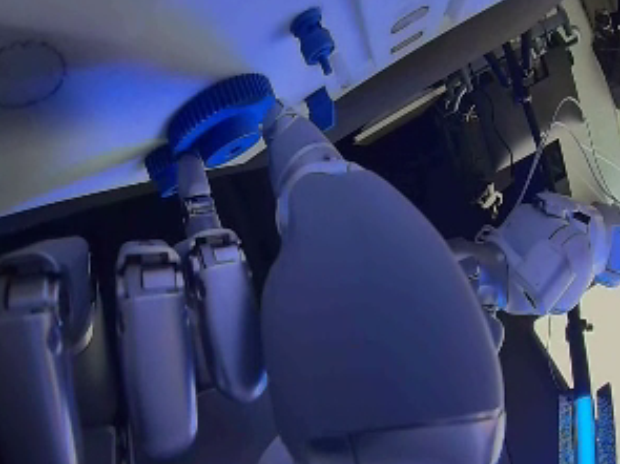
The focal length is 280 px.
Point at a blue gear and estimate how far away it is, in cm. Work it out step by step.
Position in the image: (221, 120)
Opposite edges: (173, 155), (269, 91)
Apparent size = sqrt((269 - 173)**2 + (155 - 91)**2) = 115 px
True size ~ 5.4 cm
Distance = focal length * true size / apparent size = 280 * 5.4 / 115 = 13.1 cm
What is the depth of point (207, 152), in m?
0.137
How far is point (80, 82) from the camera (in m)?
0.072
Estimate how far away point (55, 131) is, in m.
0.083
